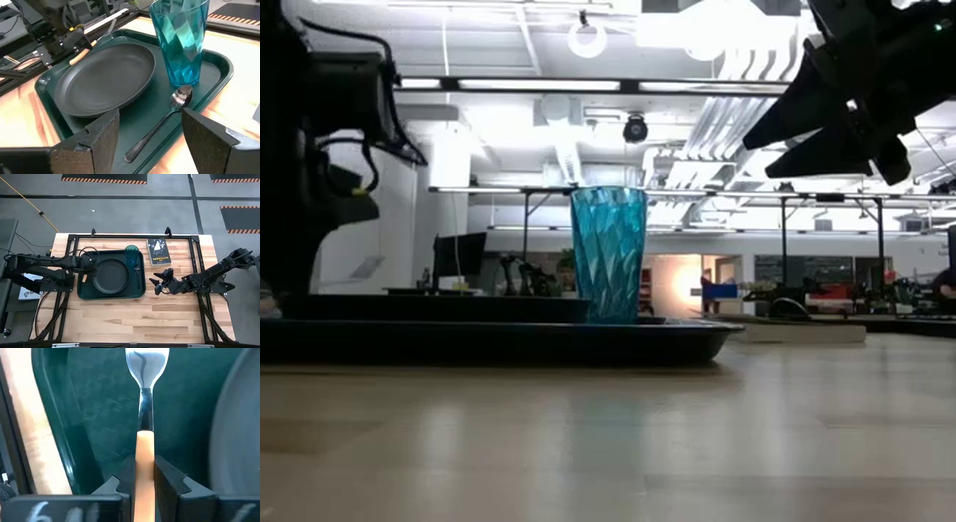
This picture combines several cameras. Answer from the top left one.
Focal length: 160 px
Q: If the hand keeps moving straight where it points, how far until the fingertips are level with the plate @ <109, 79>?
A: 0.295 metres
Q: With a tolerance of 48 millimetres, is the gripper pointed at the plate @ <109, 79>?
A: no
